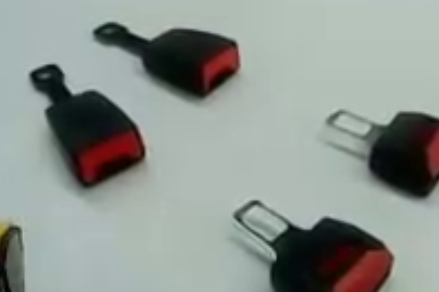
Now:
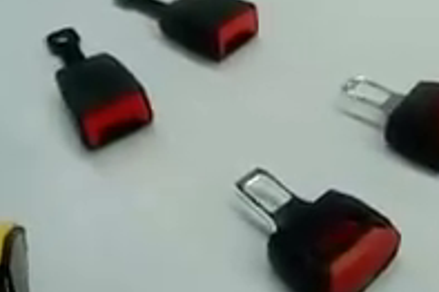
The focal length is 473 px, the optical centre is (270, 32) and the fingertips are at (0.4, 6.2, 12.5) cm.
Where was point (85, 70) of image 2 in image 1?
[74, 107]
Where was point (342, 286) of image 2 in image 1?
out of view
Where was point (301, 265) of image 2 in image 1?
[303, 289]
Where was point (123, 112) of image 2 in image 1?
[117, 149]
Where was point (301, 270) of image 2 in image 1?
out of view
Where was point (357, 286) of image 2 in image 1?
out of view
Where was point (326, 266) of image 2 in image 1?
[328, 288]
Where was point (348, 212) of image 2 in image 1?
[345, 238]
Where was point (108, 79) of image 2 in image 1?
[99, 116]
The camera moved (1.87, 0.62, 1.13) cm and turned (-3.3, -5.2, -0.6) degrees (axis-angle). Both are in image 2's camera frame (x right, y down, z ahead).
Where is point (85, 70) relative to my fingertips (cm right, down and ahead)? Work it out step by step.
Match in image 1: (74, 107)
Lens distortion: too large to triangulate
Depth ≈ 30.6 cm
Right of the camera ≈ -12.7 cm
Down from the camera ≈ 2.6 cm
Offset = (right, down, depth) - fingertips = (-12.7, 2.6, 30.6) - (0.4, 6.2, 12.5) = (-13.1, -3.6, 18.1) cm
Would closing now pinch that exact spot? no
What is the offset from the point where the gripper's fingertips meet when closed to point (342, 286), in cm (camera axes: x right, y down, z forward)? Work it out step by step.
Match in image 1: out of view, so can't triangulate
Depth ≈ 18.3 cm
Right of the camera ≈ 3.1 cm
Down from the camera ≈ 11.1 cm
Offset = (right, down, depth) - fingertips = (3.1, 11.1, 18.3) - (0.4, 6.2, 12.5) = (2.7, 4.9, 5.8) cm
Would closing now pinch that exact spot? no
